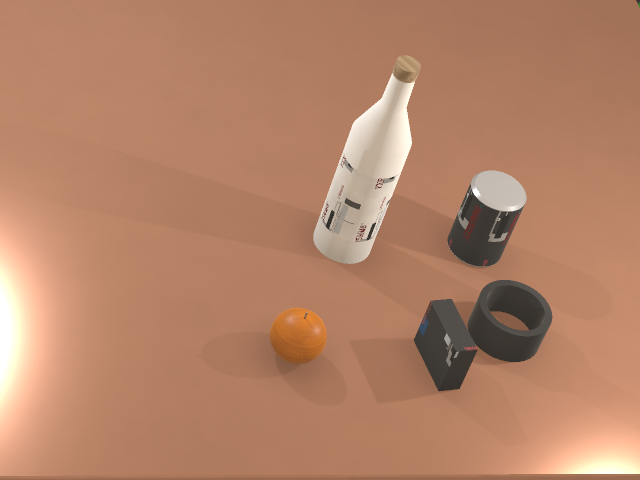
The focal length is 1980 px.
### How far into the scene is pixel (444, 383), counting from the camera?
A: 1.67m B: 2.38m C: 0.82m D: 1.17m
B

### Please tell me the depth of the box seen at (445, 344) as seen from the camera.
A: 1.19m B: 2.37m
B

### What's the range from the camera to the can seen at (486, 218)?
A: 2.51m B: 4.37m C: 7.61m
A

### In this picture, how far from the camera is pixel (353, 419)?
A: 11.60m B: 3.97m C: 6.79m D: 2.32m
D

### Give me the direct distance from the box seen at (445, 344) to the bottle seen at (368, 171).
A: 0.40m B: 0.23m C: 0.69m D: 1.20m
B

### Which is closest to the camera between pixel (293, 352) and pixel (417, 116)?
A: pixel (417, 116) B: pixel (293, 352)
B

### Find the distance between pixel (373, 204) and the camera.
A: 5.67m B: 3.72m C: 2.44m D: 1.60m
C

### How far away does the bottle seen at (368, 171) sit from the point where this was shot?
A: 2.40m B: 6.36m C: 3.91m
A

